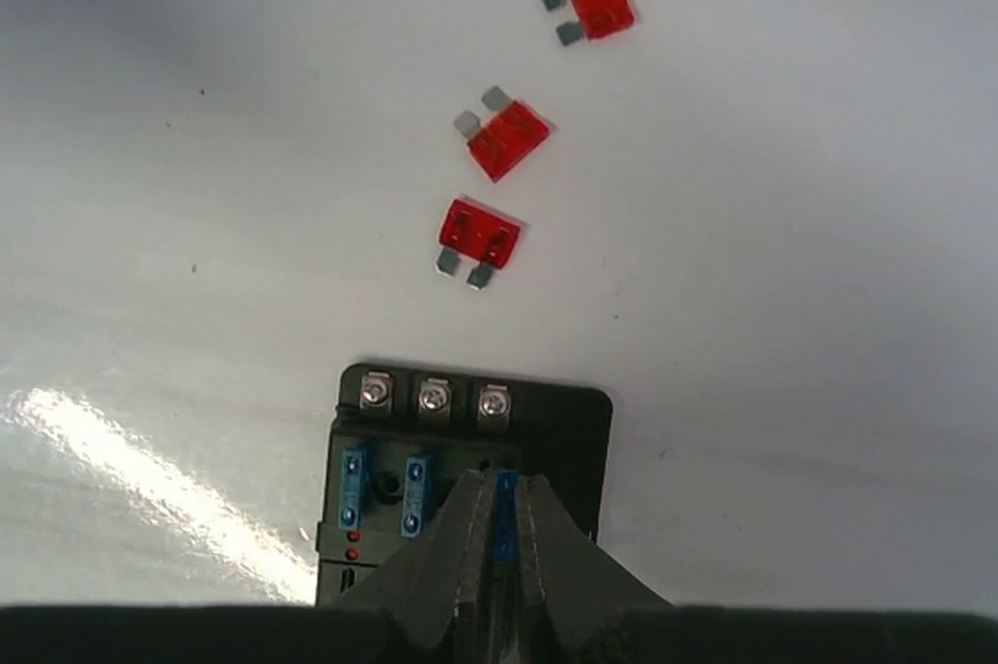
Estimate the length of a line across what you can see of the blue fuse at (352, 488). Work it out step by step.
Physical size ≈ 2.0 cm
Opposite edges: (349, 531), (356, 448)
Size in the image = sqrt((356 - 349)^2 + (531 - 448)^2) = 83 px
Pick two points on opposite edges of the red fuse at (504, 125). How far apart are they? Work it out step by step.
Physical size ≈ 1.8 cm
Opposite edges: (471, 154), (527, 106)
Size in the image = sqrt((527 - 471)^2 + (154 - 106)^2) = 74 px
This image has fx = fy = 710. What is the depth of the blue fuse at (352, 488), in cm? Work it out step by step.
Distance = focal length * physical size / size in the image = 710 * 2.0 / 83 = 17.1 cm
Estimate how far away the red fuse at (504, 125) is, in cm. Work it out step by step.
Distance = focal length * physical size / size in the image = 710 * 1.8 / 74 = 17.3 cm
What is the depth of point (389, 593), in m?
0.083
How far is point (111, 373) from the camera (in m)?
0.186
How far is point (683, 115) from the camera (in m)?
0.179
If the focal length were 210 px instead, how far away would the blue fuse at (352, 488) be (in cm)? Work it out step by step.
Distance = focal length * physical size / size in the image = 210 * 2.0 / 83 = 5.1 cm
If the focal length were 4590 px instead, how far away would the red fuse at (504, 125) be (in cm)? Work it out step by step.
Distance = focal length * physical size / size in the image = 4590 * 1.8 / 74 = 111.6 cm
